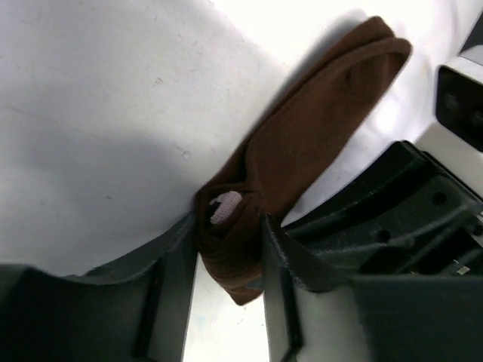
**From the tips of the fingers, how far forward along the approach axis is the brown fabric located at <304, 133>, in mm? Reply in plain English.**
That'd be 54mm.

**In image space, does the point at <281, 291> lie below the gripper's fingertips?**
Yes.

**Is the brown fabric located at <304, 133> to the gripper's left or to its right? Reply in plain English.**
Right, as far as I can tell.

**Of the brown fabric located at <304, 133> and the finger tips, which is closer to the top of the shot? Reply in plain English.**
The brown fabric located at <304, 133> is nearer the top of the shot than the finger tips.

